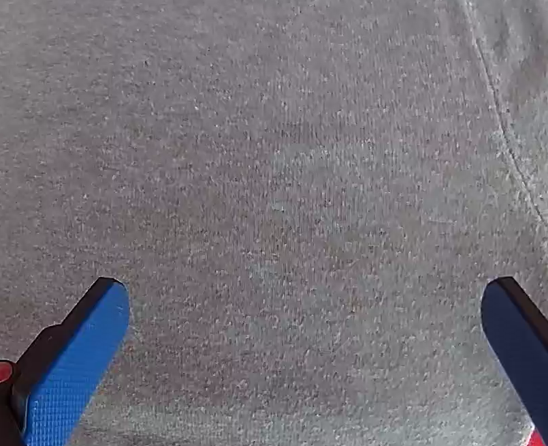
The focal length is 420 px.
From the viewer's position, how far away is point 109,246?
17.9 centimetres

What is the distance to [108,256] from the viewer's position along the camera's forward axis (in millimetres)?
179

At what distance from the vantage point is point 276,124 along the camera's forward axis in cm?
18.1

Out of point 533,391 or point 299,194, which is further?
point 299,194

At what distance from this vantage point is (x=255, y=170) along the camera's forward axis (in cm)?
18.0

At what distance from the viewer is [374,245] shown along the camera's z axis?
0.175 m

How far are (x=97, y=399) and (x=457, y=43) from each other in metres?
0.243

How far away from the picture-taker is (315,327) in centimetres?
17.4

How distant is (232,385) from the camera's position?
17.3 cm

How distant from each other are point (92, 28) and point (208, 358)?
169mm

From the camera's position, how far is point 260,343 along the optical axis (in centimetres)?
17.5

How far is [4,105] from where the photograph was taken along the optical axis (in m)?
0.186

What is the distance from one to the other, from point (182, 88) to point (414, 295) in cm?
13.9

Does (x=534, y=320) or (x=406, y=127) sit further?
(x=406, y=127)

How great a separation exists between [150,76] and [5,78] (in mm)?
90

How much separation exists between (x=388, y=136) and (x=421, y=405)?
123 millimetres

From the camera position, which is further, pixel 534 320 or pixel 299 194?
pixel 299 194

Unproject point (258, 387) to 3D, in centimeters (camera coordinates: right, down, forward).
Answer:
(-0.8, 7.1, 17.3)

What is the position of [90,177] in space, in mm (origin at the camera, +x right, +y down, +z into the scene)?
(-86, -19, 182)

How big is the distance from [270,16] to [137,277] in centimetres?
13.6

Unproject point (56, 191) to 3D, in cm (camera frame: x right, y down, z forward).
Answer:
(-10.4, -1.2, 18.2)
